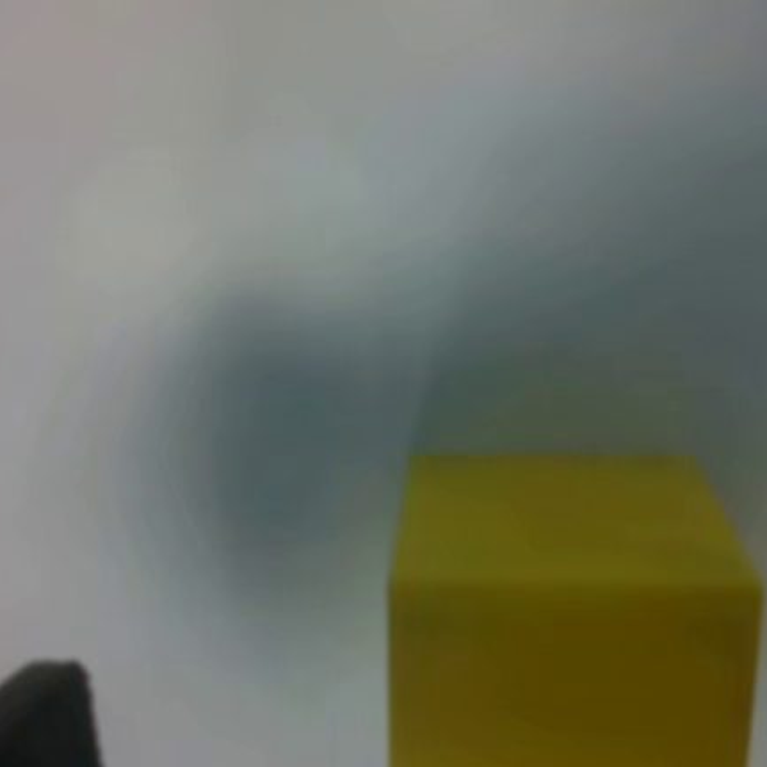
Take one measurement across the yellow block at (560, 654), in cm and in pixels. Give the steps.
Physical size ≈ 3.9 cm
Edge pixels: (390, 654), (757, 654)
Apparent size = 757 − 390 = 367 px
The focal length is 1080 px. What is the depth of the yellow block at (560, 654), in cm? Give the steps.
Depth = focal length × physical size / apparent size = 1080 × 3.9 / 367 = 11.5 cm
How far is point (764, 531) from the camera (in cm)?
15.0
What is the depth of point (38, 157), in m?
0.138
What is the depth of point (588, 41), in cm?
13.3
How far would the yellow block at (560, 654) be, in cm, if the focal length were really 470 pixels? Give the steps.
Depth = focal length × physical size / apparent size = 470 × 3.9 / 367 = 5.0 cm
